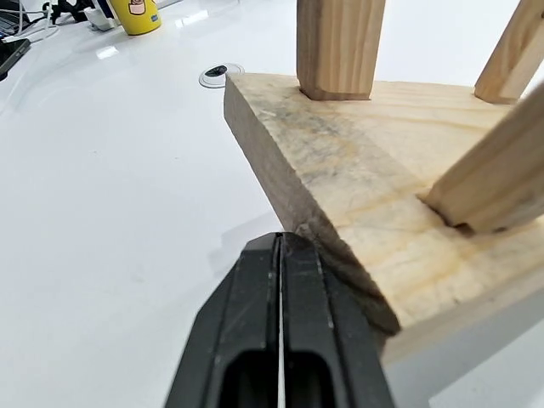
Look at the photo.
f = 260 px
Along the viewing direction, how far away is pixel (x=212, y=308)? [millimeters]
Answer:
62 mm.
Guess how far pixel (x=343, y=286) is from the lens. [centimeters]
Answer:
6.7 cm.
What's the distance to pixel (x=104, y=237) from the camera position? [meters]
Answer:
0.200 m.
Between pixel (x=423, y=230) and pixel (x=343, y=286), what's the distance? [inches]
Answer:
1.2 in.
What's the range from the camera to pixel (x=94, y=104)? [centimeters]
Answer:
32.3 cm.
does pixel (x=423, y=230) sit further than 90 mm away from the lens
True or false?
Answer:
False.
